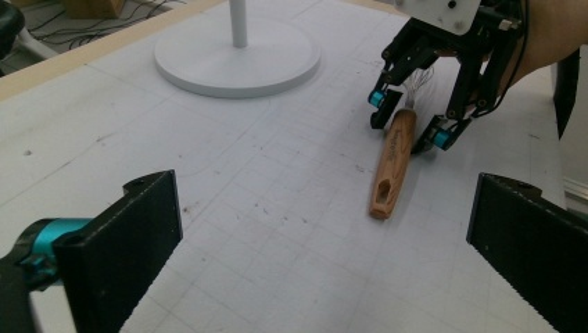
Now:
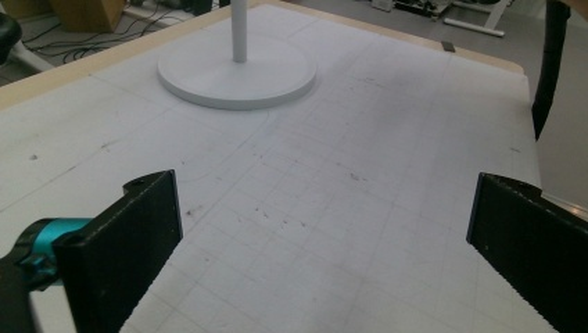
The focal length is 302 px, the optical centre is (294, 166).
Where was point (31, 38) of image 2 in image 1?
[36, 26]
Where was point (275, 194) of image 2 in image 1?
[275, 189]
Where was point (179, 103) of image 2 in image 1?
[177, 92]
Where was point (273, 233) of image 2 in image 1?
[273, 231]
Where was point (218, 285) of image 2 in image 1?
[215, 286]
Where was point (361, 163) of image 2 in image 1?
[367, 153]
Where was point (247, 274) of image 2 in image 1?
[245, 274]
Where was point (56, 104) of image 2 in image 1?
[51, 97]
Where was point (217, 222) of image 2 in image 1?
[214, 219]
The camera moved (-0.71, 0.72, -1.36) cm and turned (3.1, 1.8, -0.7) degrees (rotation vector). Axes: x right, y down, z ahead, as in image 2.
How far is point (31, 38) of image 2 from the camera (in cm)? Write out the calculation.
Match in image 1: (36, 26)
Lens distortion: small
Without the rotation = (36, 26) rotated by (-3.1, -1.8, 0.7) degrees = (27, 39)
Parallax in x = 27 - 31 = -4 px, too small to triangulate
Depth ≈ 182.8 cm
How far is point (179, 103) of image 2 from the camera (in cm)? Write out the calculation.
Match in image 1: (177, 92)
Lens distortion: small
Without the rotation = (177, 92) rotated by (-3.1, -1.8, 0.7) degrees = (168, 107)
Parallax in x = 168 - 179 = -11 px
Pixels from centre = 168 - 294 = -126 px
Depth = (focal length · move right - pixels from centre · move ahead) / parallax = (302 · (-0.71) - (-126) · (-1.36)) / (-11) = (-214.42 - 171.36) / (-11) = -385.78 / (-11) = 35.1 cm
